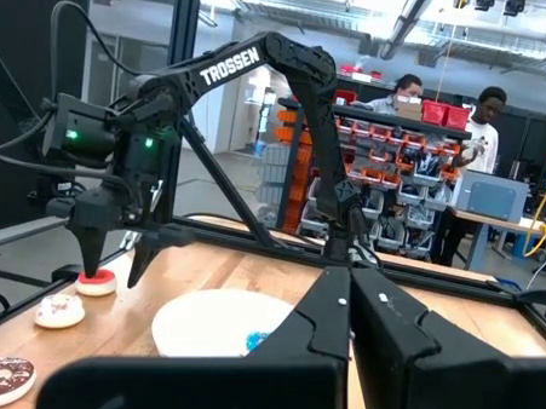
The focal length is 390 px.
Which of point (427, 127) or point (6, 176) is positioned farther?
point (6, 176)

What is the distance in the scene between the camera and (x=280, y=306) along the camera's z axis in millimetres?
534

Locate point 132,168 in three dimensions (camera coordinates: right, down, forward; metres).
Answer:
(-0.169, -0.043, 0.496)

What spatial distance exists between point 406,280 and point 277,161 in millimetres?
2021

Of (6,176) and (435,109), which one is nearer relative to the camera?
(435,109)

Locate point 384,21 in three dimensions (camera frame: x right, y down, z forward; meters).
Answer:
(1.315, -2.158, 4.530)

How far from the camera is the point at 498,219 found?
6.576ft

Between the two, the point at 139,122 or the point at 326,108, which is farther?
the point at 326,108

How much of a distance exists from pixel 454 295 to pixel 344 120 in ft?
5.442

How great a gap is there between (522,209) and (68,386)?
7.725 feet

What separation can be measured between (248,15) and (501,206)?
406.6 cm

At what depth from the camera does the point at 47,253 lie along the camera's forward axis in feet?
8.253

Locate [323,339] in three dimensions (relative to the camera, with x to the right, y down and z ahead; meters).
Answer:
(0.008, 0.022, 0.063)

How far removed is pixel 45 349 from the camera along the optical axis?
0.415m

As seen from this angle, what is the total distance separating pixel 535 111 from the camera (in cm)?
409.2

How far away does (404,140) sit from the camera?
2.134m

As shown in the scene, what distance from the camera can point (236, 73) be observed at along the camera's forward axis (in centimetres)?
55.2

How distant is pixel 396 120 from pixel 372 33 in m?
2.943

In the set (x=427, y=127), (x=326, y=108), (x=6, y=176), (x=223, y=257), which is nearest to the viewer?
(x=326, y=108)

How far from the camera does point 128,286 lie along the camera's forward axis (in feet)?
1.767

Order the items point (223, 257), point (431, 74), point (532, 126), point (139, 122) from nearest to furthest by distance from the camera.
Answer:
point (139, 122) → point (223, 257) → point (532, 126) → point (431, 74)

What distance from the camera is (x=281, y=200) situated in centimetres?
266.1

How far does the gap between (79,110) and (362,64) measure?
4784mm
